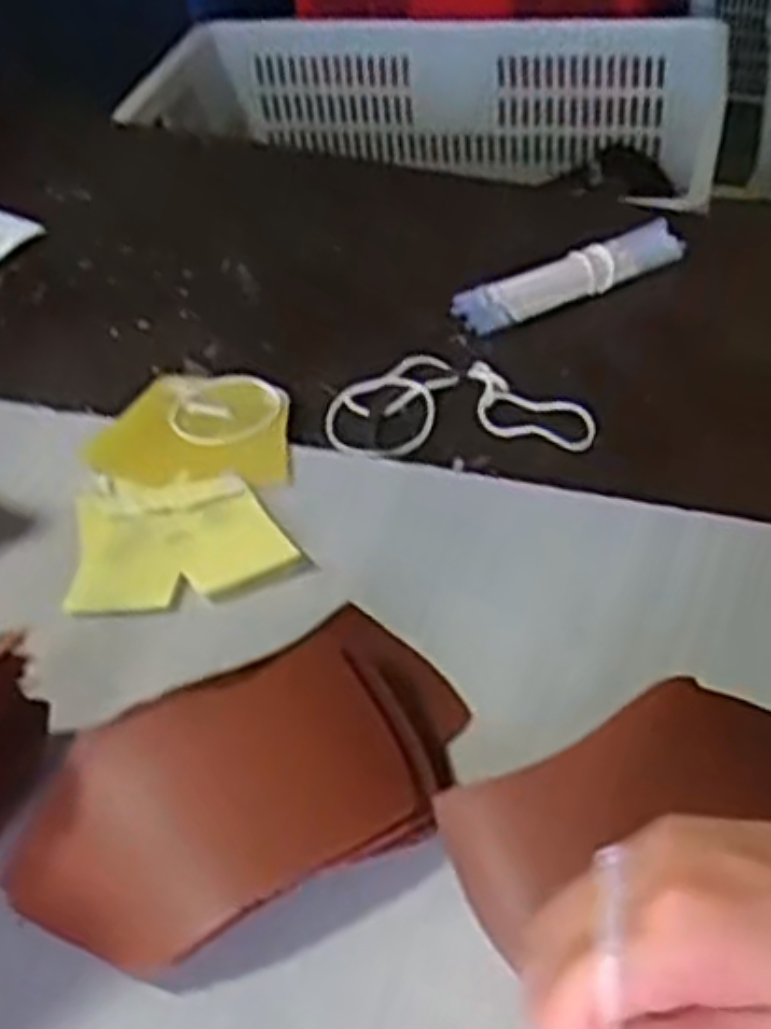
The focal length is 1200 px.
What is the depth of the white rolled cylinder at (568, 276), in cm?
65.6
